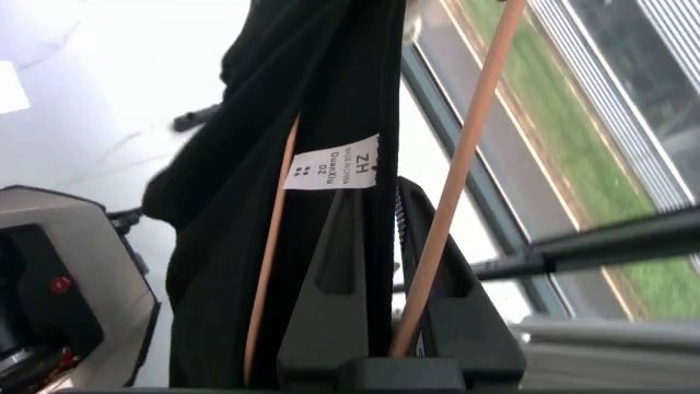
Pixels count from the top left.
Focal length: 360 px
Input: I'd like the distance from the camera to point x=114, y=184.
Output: 37.4 inches.
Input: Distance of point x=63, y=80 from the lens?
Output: 37.7 inches.
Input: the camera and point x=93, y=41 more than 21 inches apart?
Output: Yes.
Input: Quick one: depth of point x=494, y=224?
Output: 57.8 inches.
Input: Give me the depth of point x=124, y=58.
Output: 40.8 inches.
